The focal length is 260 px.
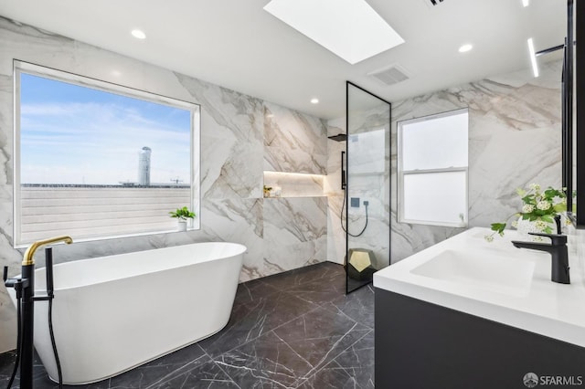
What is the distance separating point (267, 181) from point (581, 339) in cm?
349

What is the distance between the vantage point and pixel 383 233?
345cm

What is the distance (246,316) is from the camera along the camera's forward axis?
2.52 metres

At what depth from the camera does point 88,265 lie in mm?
2158

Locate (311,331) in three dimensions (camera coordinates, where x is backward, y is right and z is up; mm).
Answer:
(-2238, 164, -1206)

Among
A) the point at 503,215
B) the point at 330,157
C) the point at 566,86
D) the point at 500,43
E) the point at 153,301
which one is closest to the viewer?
the point at 566,86

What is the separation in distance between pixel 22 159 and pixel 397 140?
4020 mm

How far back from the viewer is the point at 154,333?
1.87 metres

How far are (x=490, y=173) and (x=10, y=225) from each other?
448 centimetres

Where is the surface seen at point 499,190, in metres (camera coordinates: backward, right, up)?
(-2.79, 2.26, 0.04)

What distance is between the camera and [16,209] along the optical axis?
205 cm

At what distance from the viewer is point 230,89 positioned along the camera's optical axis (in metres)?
3.22

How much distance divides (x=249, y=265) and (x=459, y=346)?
2.87 meters

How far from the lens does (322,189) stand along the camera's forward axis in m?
4.62

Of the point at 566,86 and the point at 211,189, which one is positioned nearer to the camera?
the point at 566,86

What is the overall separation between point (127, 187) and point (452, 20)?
3247 millimetres

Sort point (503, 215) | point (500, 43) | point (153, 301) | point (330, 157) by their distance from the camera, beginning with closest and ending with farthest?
1. point (153, 301)
2. point (500, 43)
3. point (503, 215)
4. point (330, 157)

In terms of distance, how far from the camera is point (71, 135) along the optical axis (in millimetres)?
2350

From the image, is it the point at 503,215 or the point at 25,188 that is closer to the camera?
the point at 25,188

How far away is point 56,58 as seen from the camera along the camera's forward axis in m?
2.13

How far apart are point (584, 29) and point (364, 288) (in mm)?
3023

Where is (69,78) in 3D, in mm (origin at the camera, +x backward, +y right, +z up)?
(-2293, -1998, 1038)
